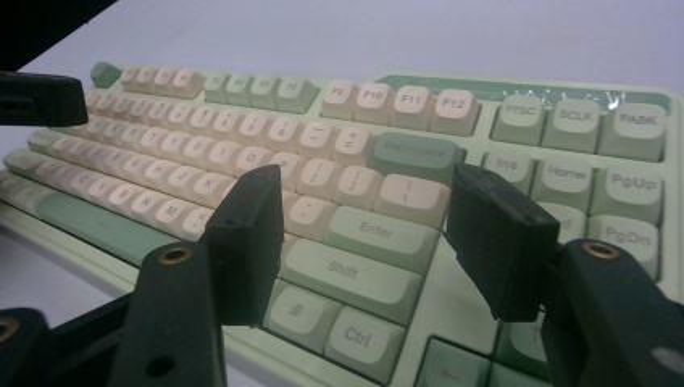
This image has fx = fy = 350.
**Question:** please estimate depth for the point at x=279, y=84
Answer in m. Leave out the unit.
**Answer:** 0.193

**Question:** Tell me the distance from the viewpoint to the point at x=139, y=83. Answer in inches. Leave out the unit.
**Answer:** 9.4

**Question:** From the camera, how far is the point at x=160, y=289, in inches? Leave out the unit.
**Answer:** 2.4

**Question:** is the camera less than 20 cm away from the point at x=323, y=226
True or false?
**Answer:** true

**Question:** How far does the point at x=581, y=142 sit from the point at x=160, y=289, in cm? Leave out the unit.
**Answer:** 14.3

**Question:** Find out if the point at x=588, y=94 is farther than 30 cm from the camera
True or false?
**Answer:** false

